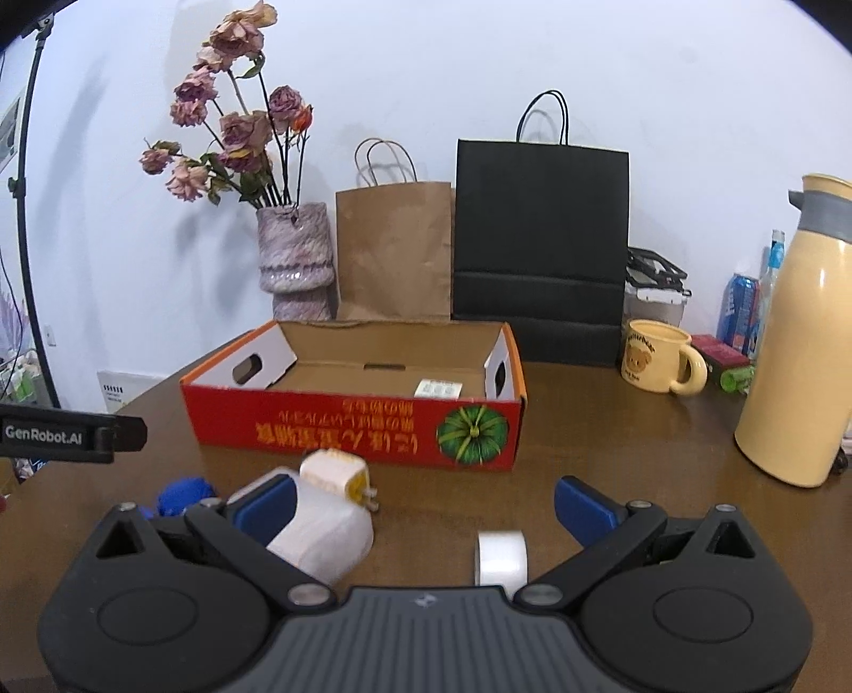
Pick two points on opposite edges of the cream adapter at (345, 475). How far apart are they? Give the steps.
True size ≈ 5.4 cm
Edge pixels: (306, 456), (371, 487)
Size in the image = √((371 - 306)² + (487 - 456)²) = 72 px
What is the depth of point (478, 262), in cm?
54.4
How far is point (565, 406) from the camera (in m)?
0.442
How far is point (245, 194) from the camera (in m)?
0.553
